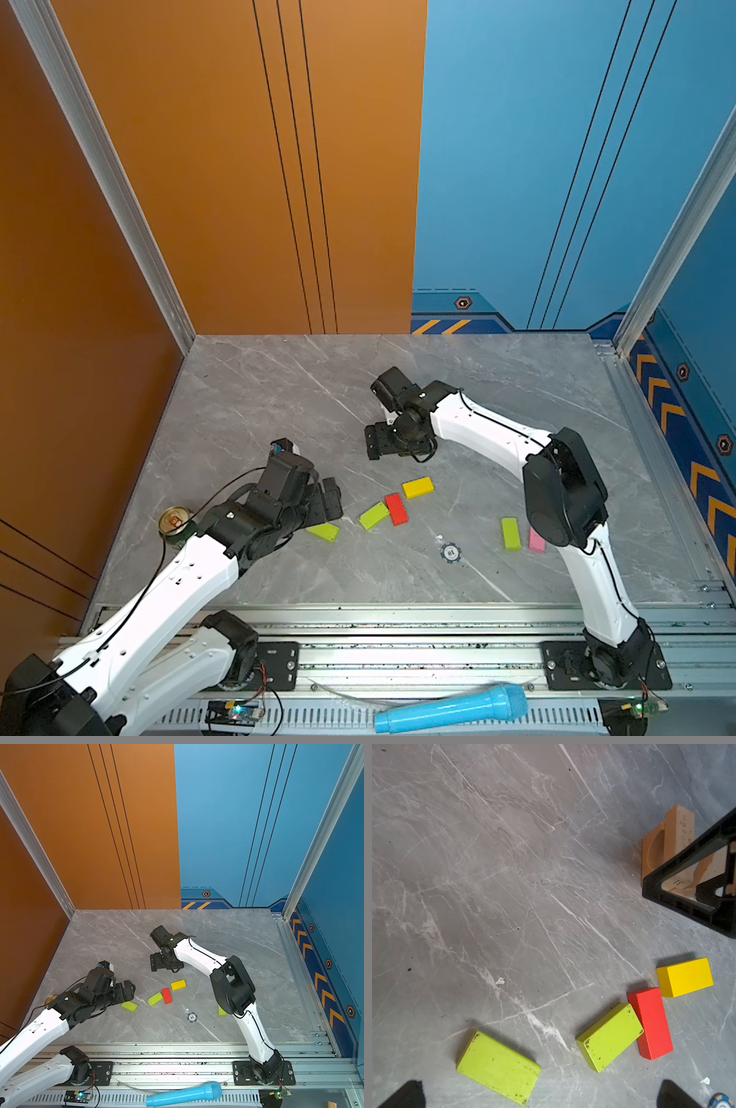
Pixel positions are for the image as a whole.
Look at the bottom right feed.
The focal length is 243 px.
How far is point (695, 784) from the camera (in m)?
0.327
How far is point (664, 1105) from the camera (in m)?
0.091
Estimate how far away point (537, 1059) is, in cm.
21.0
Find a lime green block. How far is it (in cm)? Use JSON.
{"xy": [499, 1067], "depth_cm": 18.6}
